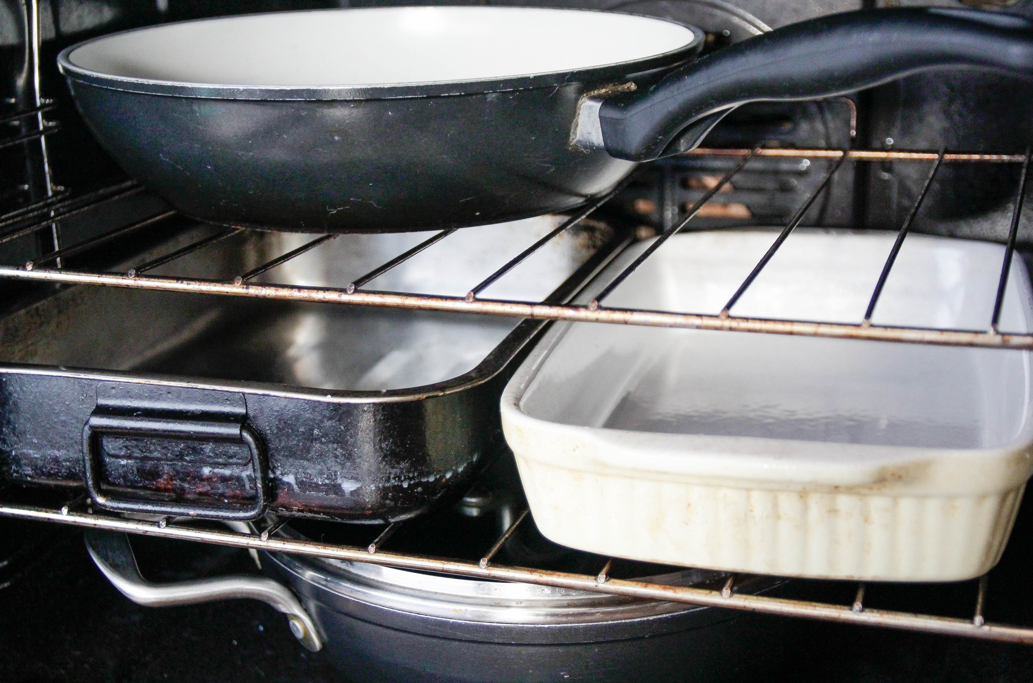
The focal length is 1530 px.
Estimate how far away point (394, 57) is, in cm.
87.3
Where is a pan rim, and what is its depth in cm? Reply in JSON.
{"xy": [373, 88], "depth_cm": 62.7}
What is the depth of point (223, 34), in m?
0.84
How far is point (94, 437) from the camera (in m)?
0.69
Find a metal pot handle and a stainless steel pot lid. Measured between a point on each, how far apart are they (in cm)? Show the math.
Metal pot handle: at (193, 591), depth ≈ 76.3 cm
Stainless steel pot lid: at (493, 593), depth ≈ 71.8 cm
Difference in the image plane ≈ 15.0 cm
Depth difference = 76.3 - 71.8 = 4.5 cm
Straight-line distance = √(difference in the image plane² + depth difference²) = √(15.0² + 4.5²) = 15.7 cm
